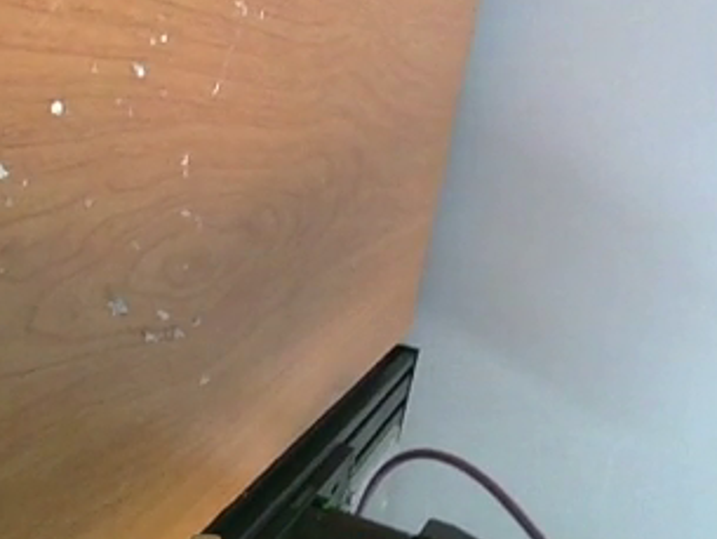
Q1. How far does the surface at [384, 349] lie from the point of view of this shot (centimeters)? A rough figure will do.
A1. 70 centimeters

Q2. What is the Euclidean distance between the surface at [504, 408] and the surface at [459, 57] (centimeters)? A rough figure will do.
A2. 30 centimeters

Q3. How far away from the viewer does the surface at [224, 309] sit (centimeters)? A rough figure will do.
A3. 36 centimeters

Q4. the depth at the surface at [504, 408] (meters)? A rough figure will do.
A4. 0.81 meters

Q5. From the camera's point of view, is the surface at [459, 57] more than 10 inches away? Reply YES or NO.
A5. YES

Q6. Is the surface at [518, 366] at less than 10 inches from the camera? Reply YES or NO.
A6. NO

